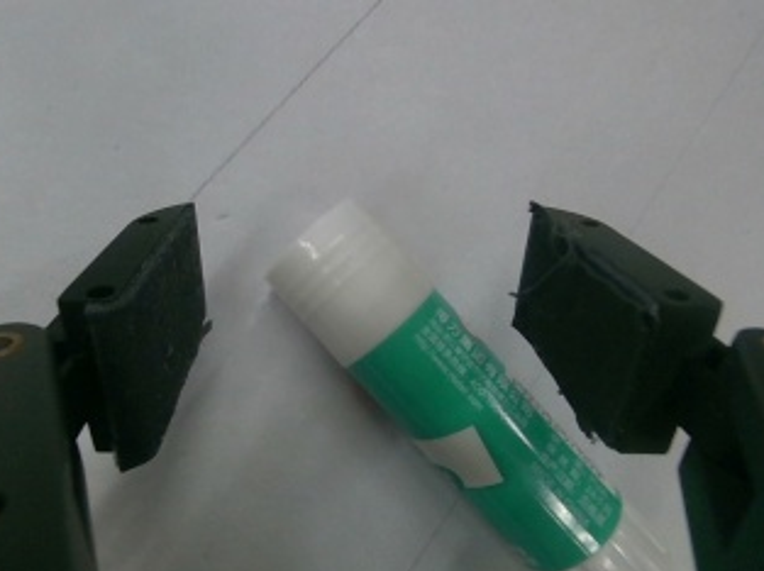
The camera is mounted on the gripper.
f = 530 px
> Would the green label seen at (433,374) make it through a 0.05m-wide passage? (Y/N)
Y.
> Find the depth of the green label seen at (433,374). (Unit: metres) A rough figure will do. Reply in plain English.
The range from the camera to the green label seen at (433,374) is 0.10m.
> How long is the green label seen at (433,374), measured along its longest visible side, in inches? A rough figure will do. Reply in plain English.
Judging from the image, the green label seen at (433,374) is about 2in long.
